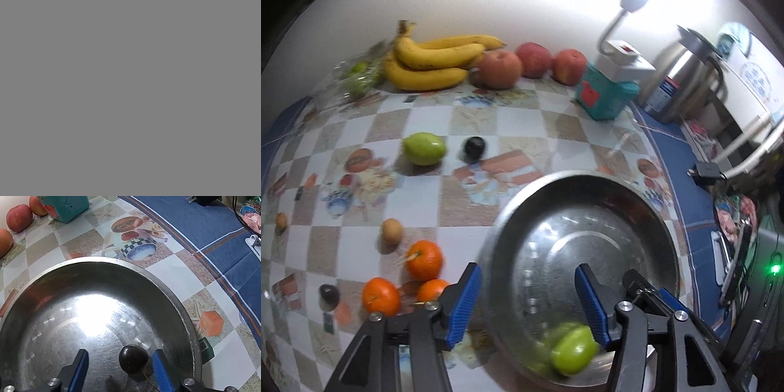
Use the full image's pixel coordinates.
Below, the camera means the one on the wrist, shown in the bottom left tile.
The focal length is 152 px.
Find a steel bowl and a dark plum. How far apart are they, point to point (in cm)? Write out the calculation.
Steel bowl: pixel (172, 302), depth ≈ 13.0 cm
Dark plum: pixel (133, 358), depth ≈ 13.3 cm
Offset across the image ≈ 6.2 cm
Depth offset = 13.3 − 13.0 = 0.3 cm
Straight-line distance = √(offset across the image² + depth offset²) = √(6.2² + 0.3²) = 6.2 cm
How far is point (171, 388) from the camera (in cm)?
7.1
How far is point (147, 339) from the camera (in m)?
0.16
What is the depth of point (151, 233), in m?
0.20
